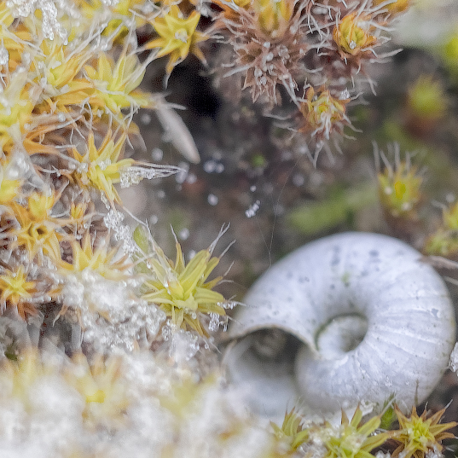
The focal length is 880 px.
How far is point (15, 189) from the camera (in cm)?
5.0
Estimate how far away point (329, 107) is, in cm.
5.8
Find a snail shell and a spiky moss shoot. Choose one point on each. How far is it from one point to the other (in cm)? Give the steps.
Snail shell: pixel (342, 328), depth ~ 6.4 cm
Spiky moss shoot: pixel (181, 284), depth ~ 5.4 cm
Offset across the image ~ 1.1 cm
Depth offset = 6.4 - 5.4 = 1.0 cm
Straight-line distance = sqrt(offset across the image**2 + depth offset**2) = sqrt(1.1**2 + 1.0**2) = 1.5 cm
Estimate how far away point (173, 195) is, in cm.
6.3
